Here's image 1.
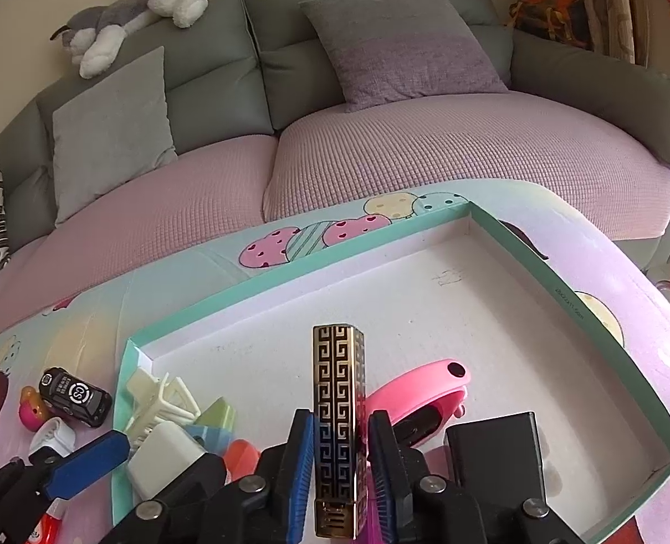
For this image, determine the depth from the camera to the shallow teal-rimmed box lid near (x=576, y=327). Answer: 16.5 centimetres
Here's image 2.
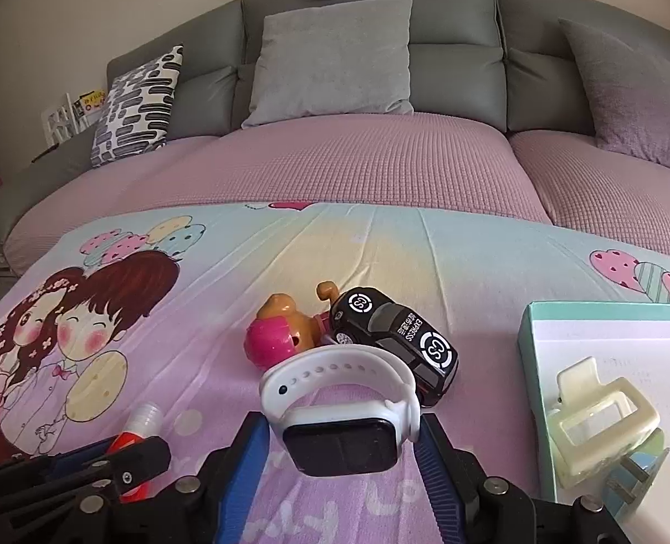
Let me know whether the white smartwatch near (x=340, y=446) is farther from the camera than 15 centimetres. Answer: no
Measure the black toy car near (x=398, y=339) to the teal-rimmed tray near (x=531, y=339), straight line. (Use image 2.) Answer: 7.0 centimetres
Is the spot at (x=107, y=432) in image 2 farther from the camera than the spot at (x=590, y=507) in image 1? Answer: yes
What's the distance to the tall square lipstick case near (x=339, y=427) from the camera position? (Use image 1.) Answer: 10.8 centimetres
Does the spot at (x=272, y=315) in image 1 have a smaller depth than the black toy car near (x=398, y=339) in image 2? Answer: no
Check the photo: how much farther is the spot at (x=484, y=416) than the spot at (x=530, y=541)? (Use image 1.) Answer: 10.9 centimetres
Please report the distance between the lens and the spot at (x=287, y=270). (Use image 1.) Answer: 24.1 centimetres
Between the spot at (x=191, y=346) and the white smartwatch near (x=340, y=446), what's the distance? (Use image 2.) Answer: 15.3 centimetres
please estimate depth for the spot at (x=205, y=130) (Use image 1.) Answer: 81.1 centimetres
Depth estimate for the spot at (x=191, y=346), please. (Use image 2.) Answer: 21.4 centimetres
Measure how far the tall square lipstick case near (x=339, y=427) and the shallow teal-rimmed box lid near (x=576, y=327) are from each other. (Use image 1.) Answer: 15.6 centimetres
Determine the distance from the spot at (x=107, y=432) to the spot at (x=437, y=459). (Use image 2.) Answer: 20.2 centimetres
